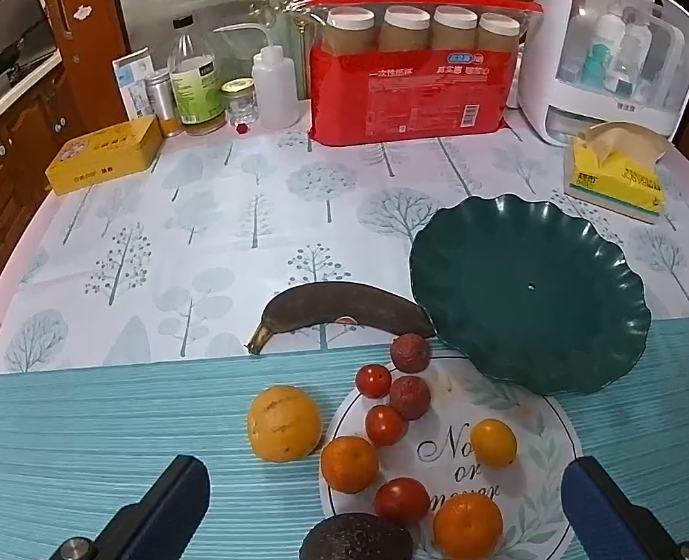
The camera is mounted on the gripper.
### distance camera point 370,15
About 43.5 cm.

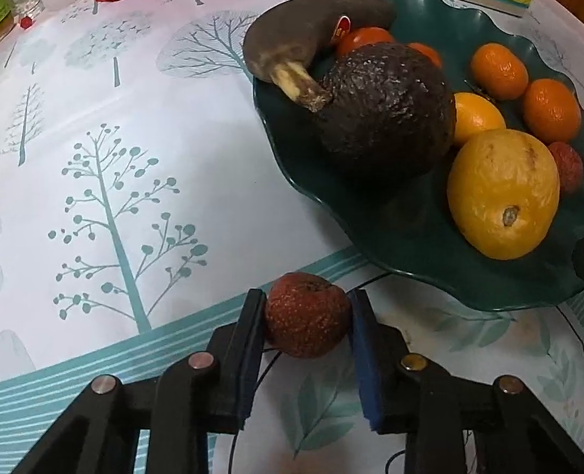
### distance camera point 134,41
About 20.2 cm.

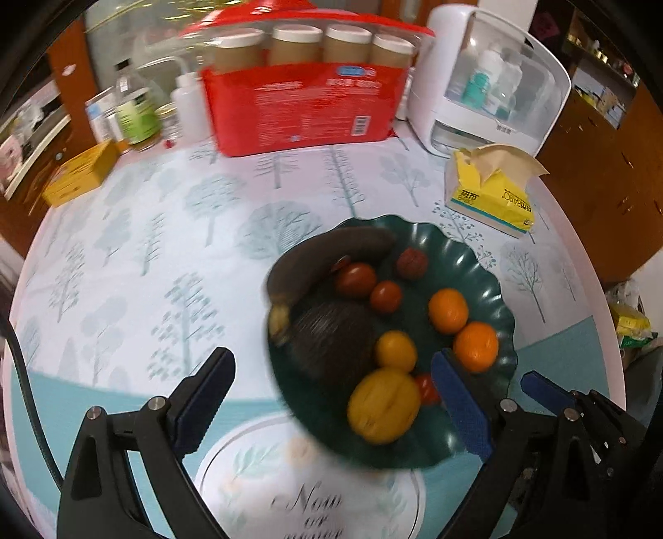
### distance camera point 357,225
About 25.0 cm.

